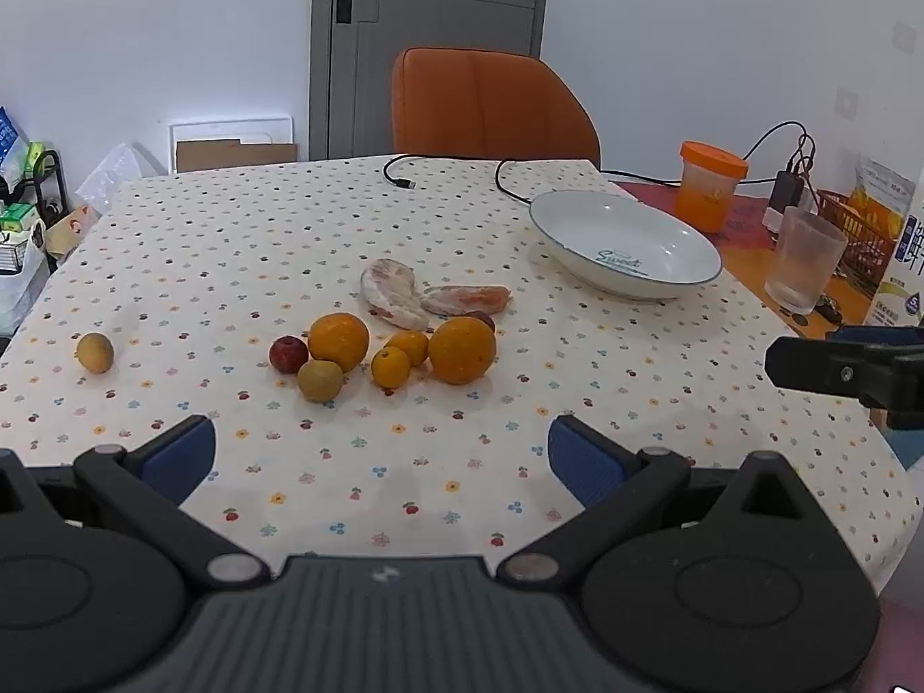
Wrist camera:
Hit the white plate at <622, 245> from its left side, as seen in the image: would it move toward the picture's middle?
no
Imagine wiping the image blank with a sideways stroke beginning at the right border. Does the red fruit at <289, 353> vanish ahead of the centre point?
no
